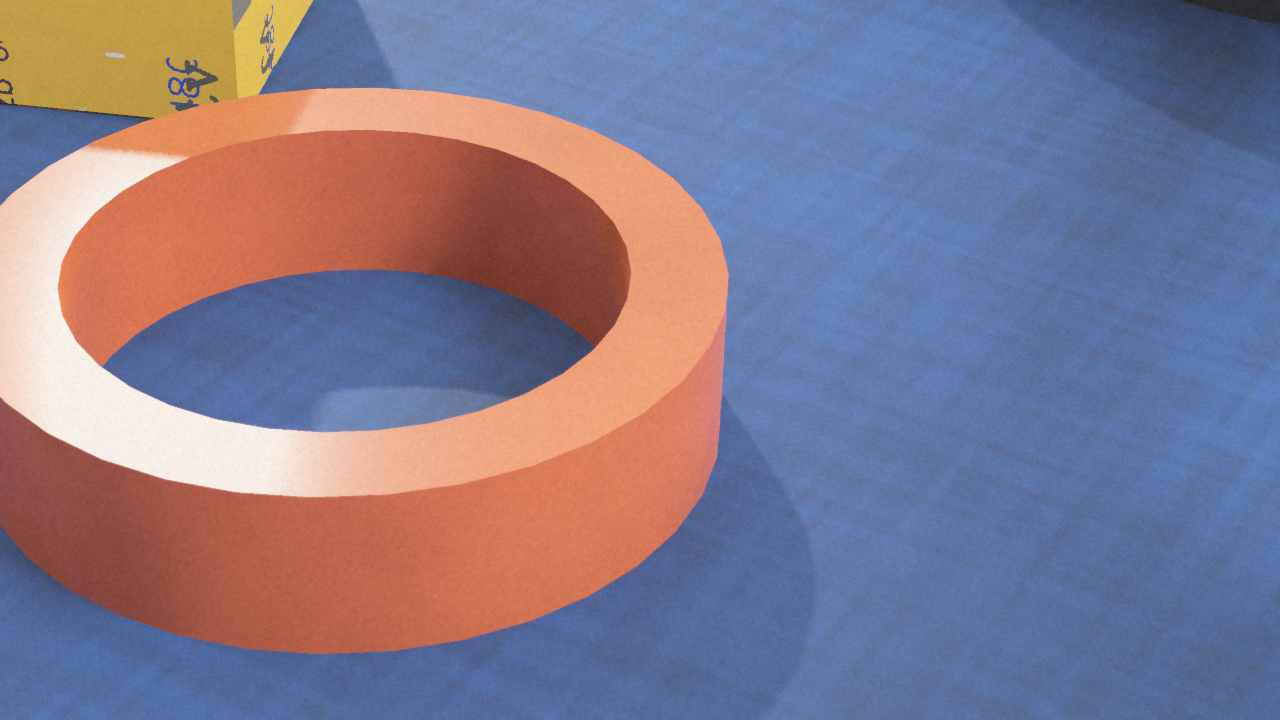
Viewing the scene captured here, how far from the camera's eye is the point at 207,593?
0.310 meters

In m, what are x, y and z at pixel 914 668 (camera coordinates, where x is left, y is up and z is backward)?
(-0.034, -0.038, -0.314)

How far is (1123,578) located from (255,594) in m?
0.111

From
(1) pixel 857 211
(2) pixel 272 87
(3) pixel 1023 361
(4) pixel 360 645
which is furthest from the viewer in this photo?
(2) pixel 272 87

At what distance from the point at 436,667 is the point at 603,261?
0.241 feet

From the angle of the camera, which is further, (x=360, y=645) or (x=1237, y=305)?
(x=1237, y=305)

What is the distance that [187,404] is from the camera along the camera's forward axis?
35.6 centimetres

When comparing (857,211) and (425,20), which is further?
(425,20)

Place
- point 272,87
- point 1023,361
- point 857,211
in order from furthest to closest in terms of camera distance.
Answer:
point 272,87 → point 857,211 → point 1023,361

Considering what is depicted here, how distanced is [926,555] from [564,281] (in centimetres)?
7.3

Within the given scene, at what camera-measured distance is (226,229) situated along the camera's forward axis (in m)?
0.376

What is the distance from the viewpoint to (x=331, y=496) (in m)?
0.300

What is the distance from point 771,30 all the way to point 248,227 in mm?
121

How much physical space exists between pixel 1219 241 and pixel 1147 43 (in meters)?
0.068

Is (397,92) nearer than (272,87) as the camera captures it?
Yes

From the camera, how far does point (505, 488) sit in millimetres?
306

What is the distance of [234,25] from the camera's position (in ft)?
1.351

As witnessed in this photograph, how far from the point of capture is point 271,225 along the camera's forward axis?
0.379 metres

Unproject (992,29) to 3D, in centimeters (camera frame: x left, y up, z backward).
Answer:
(-6.3, 6.0, -46.1)

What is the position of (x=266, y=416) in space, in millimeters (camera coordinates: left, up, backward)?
(52, -8, -355)

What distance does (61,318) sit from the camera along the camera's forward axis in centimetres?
33.0

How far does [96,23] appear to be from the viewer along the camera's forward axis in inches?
16.32

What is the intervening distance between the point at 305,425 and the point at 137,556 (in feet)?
0.154
